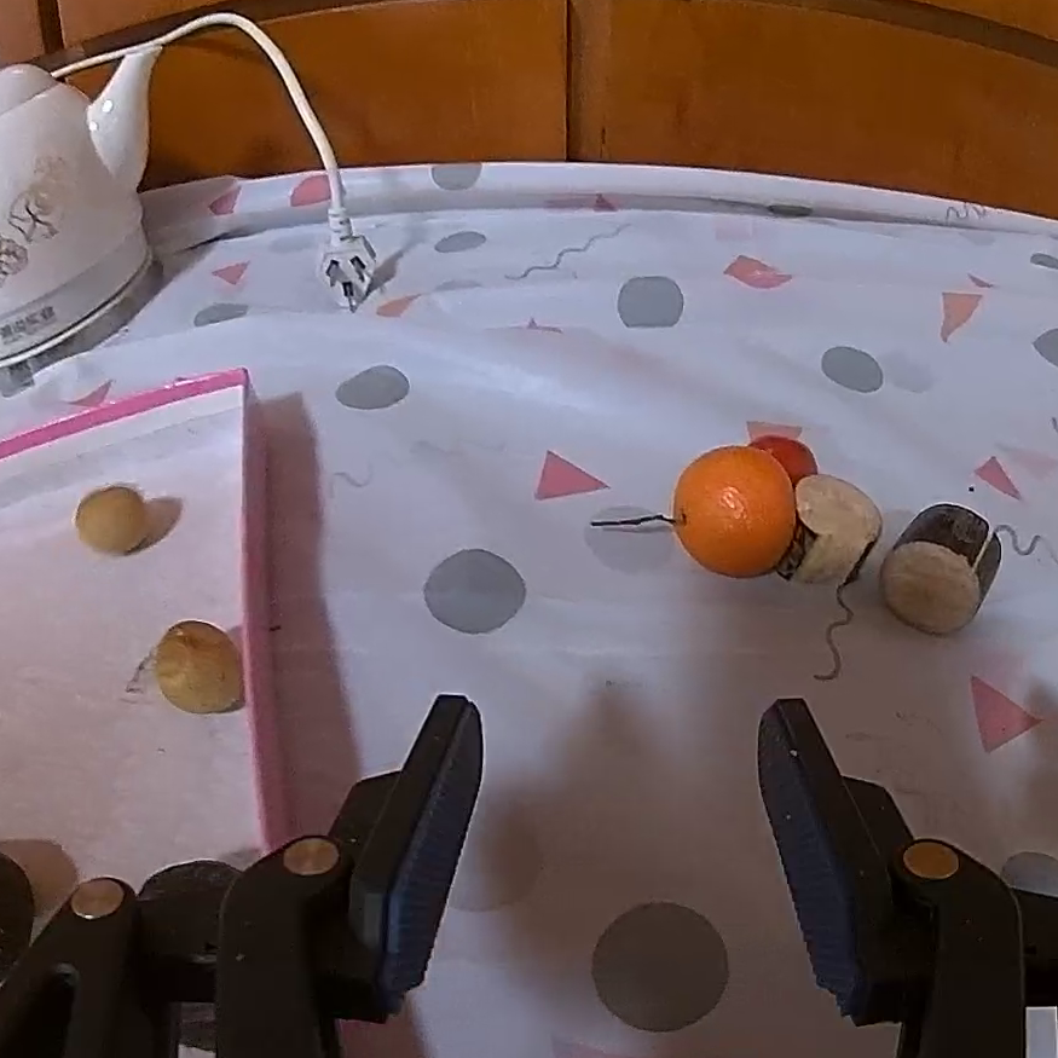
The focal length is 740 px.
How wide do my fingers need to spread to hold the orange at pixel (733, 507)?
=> 38 mm
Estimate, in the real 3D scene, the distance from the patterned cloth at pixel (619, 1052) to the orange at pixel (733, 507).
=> 153 mm
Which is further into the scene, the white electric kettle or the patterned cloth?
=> the white electric kettle
